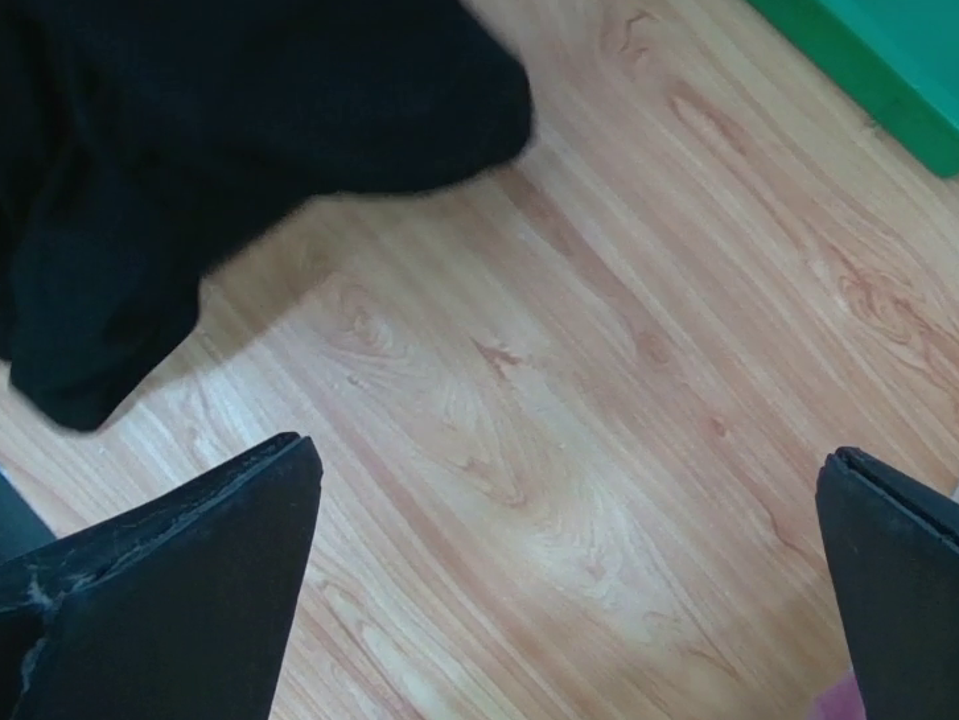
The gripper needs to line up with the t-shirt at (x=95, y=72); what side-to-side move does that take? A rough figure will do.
left: 20 centimeters

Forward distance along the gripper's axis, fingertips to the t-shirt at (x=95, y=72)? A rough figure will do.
around 23 centimeters

